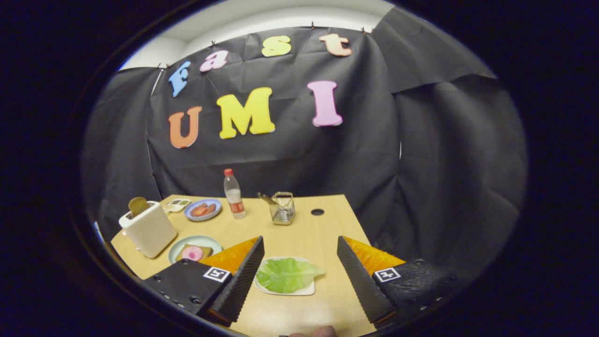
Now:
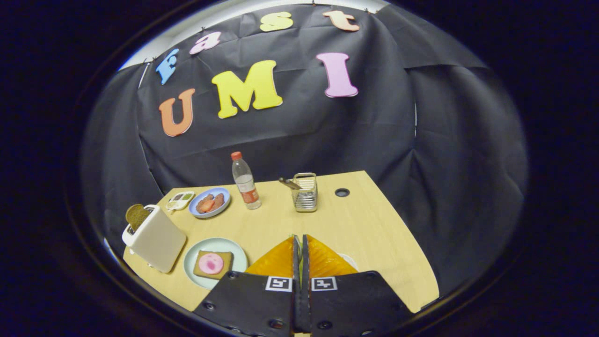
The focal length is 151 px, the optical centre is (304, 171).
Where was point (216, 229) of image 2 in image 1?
[204, 230]
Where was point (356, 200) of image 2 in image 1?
[328, 219]
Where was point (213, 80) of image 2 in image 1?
[218, 102]
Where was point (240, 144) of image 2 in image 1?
[235, 163]
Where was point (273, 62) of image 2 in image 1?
[269, 90]
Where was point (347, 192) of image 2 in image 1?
[322, 212]
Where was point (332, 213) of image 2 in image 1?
[304, 228]
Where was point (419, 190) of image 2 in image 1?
[401, 214]
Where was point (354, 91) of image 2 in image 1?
[339, 120]
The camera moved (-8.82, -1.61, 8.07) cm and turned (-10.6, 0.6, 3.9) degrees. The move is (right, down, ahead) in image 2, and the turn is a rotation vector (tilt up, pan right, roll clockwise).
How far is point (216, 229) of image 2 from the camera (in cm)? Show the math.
Same point in image 1: (204, 230)
Lens distortion: too large to triangulate
Depth by eye ≈ 42.2 cm
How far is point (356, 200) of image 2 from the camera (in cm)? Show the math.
Same point in image 1: (328, 219)
Lens distortion: too large to triangulate
Depth by eye ≈ 51.0 cm
